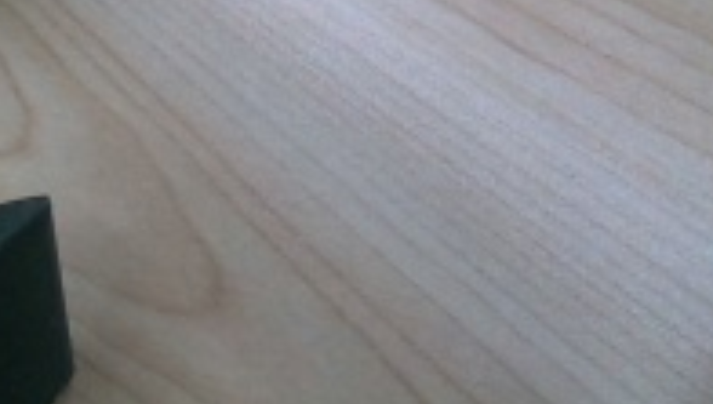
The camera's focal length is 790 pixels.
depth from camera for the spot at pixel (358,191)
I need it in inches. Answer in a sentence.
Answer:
The depth is 5.3 in.
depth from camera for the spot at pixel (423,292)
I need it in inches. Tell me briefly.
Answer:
Close to 4.9 in.
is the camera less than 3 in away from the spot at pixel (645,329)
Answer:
no
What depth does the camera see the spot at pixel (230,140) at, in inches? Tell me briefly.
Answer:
Depth: 5.5 in.
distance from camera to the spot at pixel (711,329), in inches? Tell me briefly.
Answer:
About 4.8 in.
